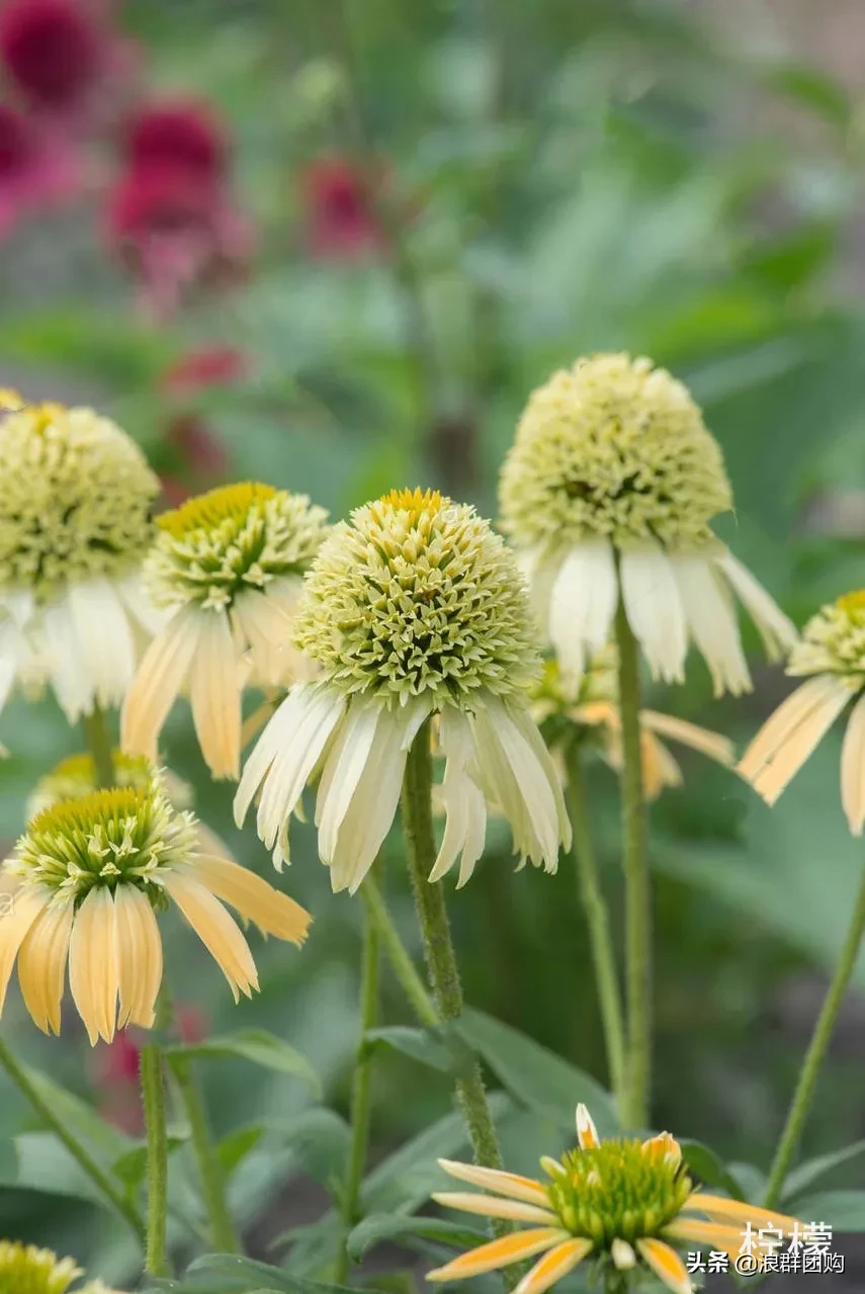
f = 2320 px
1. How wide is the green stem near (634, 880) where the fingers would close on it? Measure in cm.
0.4 centimeters
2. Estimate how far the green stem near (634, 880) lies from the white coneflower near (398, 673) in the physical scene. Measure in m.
0.103 meters
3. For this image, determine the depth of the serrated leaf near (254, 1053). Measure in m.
0.472 meters
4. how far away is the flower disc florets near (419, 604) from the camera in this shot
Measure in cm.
41.8 centimeters
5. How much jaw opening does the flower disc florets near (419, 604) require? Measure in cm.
4.2 centimeters
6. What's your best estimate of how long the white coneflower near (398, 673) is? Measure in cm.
7.2 centimeters
